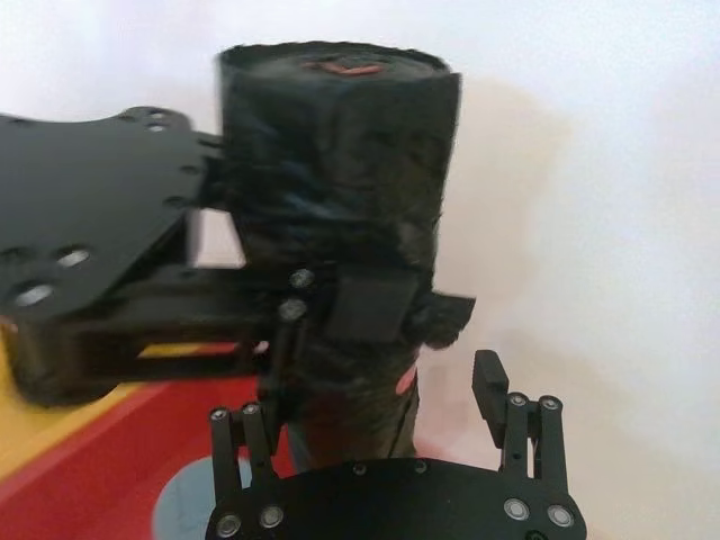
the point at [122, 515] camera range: 25.4 centimeters.
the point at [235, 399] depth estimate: 28.7 centimeters.
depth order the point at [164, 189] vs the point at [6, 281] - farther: The point at [164, 189].
